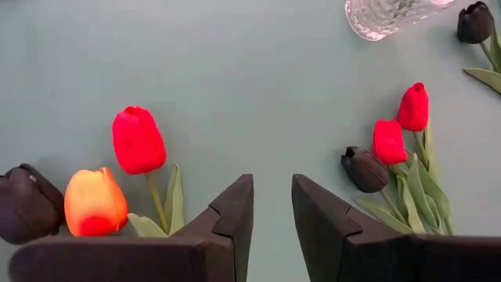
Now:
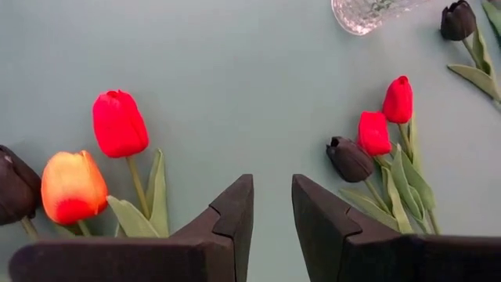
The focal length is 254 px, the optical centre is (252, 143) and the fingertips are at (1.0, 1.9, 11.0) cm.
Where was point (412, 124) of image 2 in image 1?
[427, 131]
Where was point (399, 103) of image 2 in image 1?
[415, 110]
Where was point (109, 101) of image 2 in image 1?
[129, 118]
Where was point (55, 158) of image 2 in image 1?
[77, 176]
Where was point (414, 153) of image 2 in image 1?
[430, 160]
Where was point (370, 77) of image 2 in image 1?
[385, 84]
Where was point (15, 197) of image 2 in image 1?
[39, 216]
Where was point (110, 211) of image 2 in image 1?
[131, 227]
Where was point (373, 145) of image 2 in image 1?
[389, 154]
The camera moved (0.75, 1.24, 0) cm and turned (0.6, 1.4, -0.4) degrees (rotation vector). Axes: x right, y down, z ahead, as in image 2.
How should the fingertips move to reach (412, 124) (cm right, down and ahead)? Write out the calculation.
In image 1: (427, 131)
Lens distortion: small
Without the rotation = (427, 131) rotated by (-0.6, -1.4, 0.4) degrees = (418, 135)
Parallax in y = 135 - 124 = 11 px
Pixels from centre = 135 - 143 = -8 px
Depth = (focal length · move down - pixels from centre · move ahead) / parallax = (254 · 1.24 - (-8) · 0) / 11 = (314.96 - 0) / 11 = 314.96 / 11 = 28.6 cm
Right of the camera ≈ 18.2 cm
Down from the camera ≈ -2.2 cm
Offset = (right, down, depth) - fingertips = (18.2, -2.2, 28.6) - (1.0, 1.9, 11.0) = (17.2, -4.1, 17.6) cm
Between the fingers? no
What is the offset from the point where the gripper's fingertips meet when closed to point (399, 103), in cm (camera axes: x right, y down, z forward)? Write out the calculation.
In image 1: (415, 110)
Lens distortion: small, but the shift is too small to rely on once the turn is undone
Depth by eye ≈ 25.9 cm
Right of the camera ≈ 15.2 cm
Down from the camera ≈ -4.1 cm
Offset = (right, down, depth) - fingertips = (15.2, -4.1, 25.9) - (1.0, 1.9, 11.0) = (14.2, -6.0, 14.9) cm
Between the fingers? no
